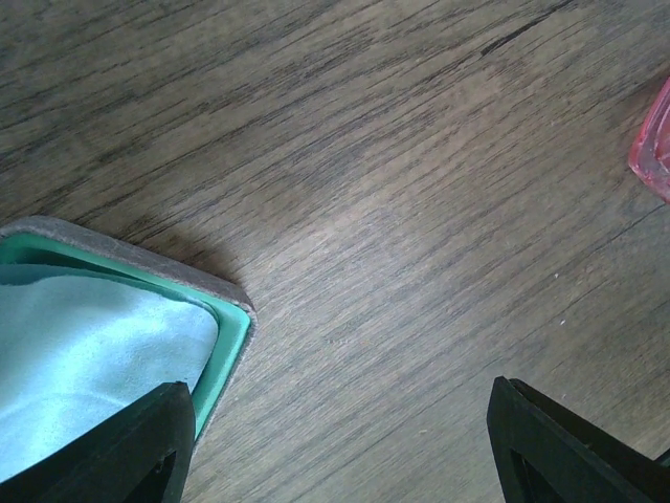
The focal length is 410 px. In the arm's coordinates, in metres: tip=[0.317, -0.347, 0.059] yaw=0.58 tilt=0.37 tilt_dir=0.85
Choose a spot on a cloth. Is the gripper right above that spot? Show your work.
Cloth: at (89, 343)
Going straight down, the gripper lands at: (289, 311)
Error right in the image ≈ -0.057 m
Error up in the image ≈ 0.008 m (as if seen from straight overhead; perspective puts the point's pixel below the landing spot)
Image right, in the arm's axes = (cos(yaw), sin(yaw)) = (cos(0.58), sin(0.58)) = (0.836, 0.548)
Image up, in the arm's axes = (-sin(yaw), cos(yaw)) = (-0.548, 0.836)
Move = error right · image right + error up · image up = -0.057 · (0.836, 0.548) + 0.008 · (-0.548, 0.836) = (-0.052, -0.025) m
Goal = tip + move = (0.317, -0.347) + (-0.052, -0.025) = (0.265, -0.372) m
Length of the move = √((-0.052)² + (-0.025)²) = 0.058 m
Lined up (within 0.02 m)? 0.058 ≥ 0.02, so no
